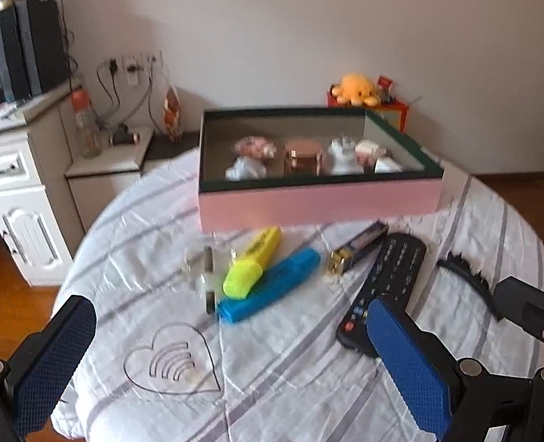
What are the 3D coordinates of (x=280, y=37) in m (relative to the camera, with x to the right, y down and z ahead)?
(0.056, -0.764, 1.222)

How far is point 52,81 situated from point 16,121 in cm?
32.2

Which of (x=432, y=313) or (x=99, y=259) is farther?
(x=99, y=259)

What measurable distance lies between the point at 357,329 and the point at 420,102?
63.47 inches

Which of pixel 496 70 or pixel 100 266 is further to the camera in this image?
pixel 496 70

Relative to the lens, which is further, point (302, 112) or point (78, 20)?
point (78, 20)

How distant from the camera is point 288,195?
321 mm

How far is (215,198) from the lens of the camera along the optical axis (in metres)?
0.310

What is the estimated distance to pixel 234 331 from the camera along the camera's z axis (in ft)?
0.763

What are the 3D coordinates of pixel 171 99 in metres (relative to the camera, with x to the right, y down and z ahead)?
(-0.392, -0.481, 1.199)

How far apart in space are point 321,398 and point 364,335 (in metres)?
0.057

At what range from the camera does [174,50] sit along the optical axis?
1171 mm

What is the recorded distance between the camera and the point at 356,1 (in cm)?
117.6

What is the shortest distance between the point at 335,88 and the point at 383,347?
136.2 cm

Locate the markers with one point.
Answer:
(207, 279)

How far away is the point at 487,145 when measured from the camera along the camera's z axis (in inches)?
68.50

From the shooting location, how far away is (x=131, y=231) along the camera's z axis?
1.057ft

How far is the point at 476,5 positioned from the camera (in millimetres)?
1228
